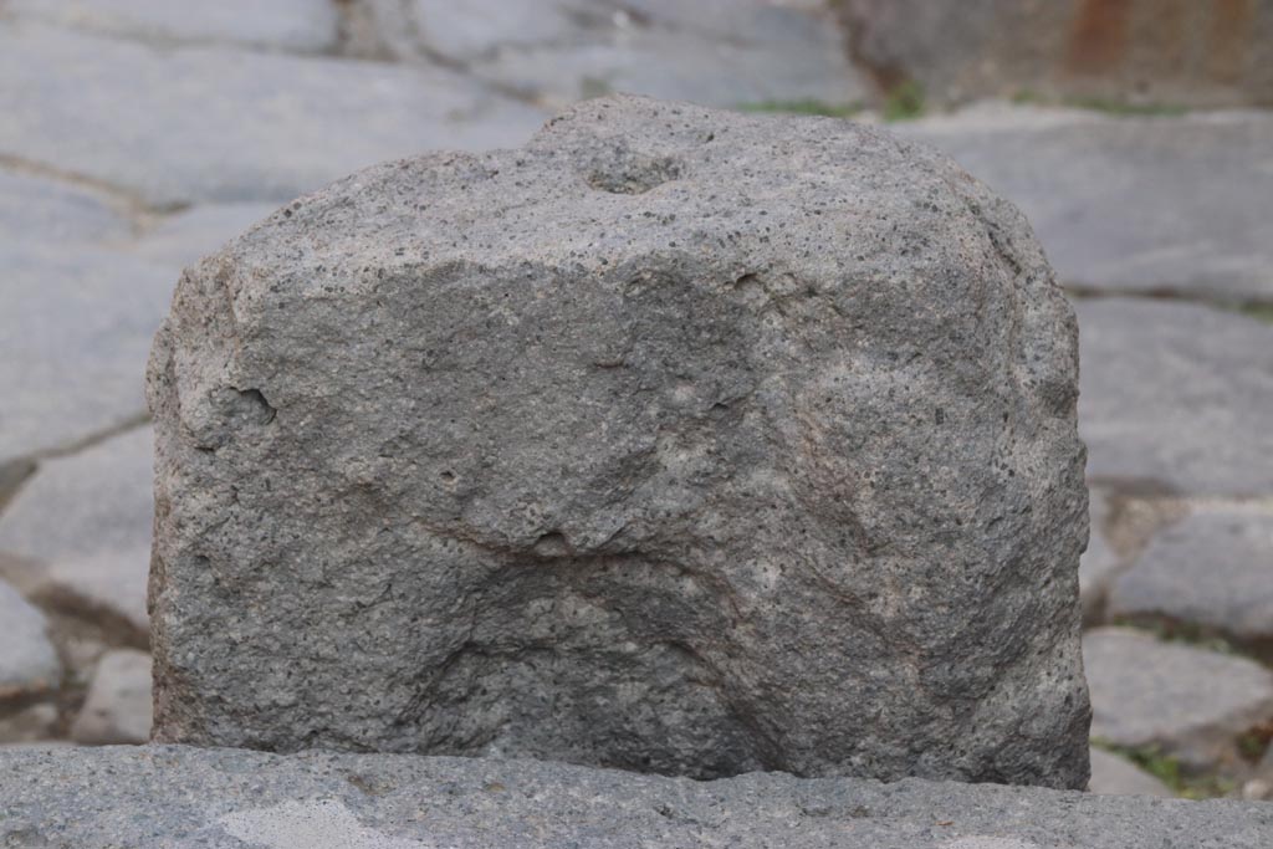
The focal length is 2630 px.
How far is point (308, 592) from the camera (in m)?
1.145
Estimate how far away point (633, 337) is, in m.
1.122
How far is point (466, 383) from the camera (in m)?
1.124
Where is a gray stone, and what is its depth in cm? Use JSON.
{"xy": [628, 461], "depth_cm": 113.3}
